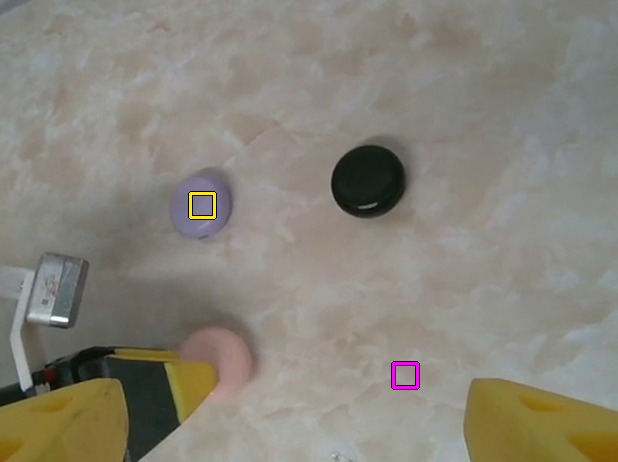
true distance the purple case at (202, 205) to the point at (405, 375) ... 184 mm.
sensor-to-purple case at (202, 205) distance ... 379 mm.
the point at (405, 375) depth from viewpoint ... 311 mm.
